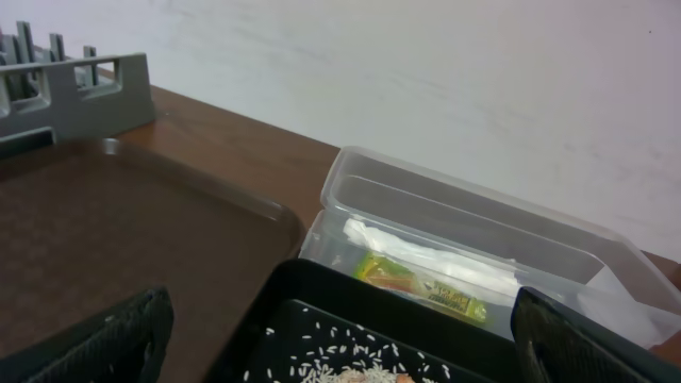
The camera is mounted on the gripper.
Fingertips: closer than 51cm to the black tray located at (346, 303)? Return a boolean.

True

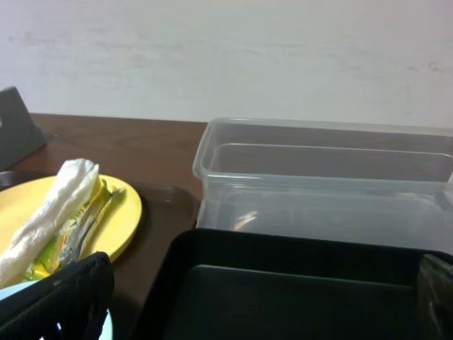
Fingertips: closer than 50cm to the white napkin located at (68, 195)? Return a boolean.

True

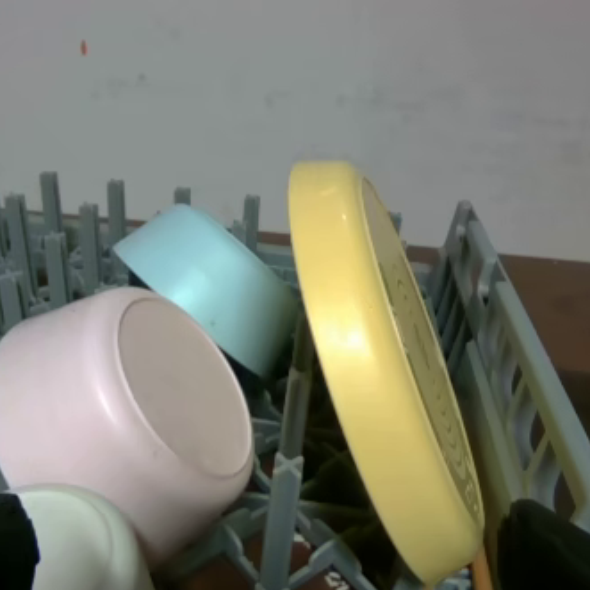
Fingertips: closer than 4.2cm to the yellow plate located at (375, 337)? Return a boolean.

False

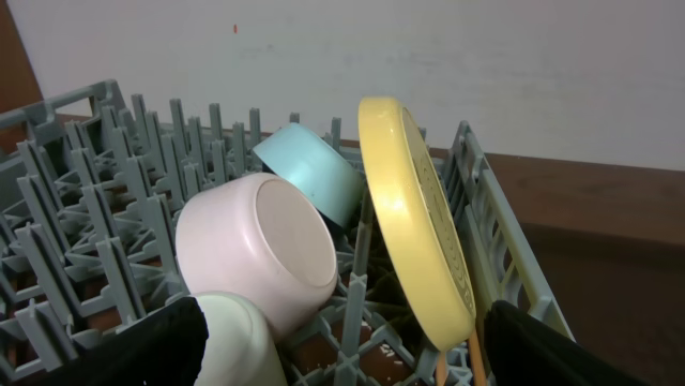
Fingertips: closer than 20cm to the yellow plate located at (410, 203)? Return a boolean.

True

